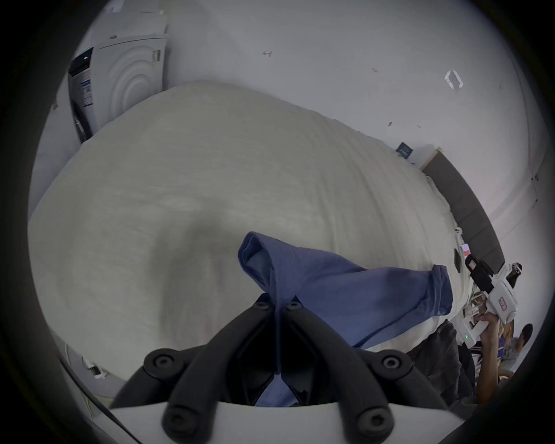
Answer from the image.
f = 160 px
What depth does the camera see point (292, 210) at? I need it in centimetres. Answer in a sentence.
The distance from the camera to point (292, 210) is 29.6 cm.
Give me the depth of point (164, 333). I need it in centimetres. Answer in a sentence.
From the lens, point (164, 333) is about 13.3 cm away.
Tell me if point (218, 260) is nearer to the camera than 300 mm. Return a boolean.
true
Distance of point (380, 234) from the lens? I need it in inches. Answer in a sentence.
The camera sees point (380, 234) at a depth of 13.8 in.
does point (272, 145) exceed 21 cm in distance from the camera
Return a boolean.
true
